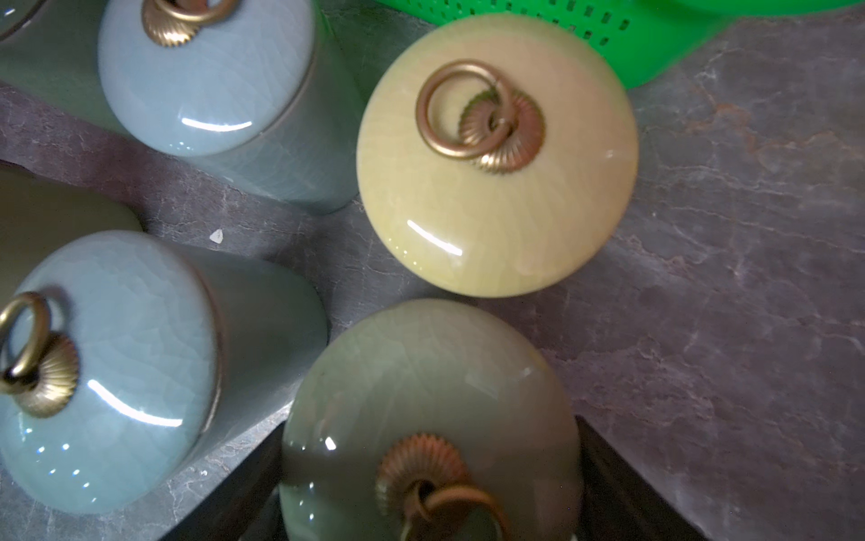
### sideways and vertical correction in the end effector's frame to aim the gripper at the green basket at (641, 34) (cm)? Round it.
It's 8 centimeters right and 11 centimeters up in the gripper's frame.

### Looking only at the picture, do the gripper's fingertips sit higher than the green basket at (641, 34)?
No.

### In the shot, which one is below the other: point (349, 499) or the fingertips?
In the shot, point (349, 499) is below the fingertips.

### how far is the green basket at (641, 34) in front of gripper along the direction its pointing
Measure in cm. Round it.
Something like 8 centimeters.

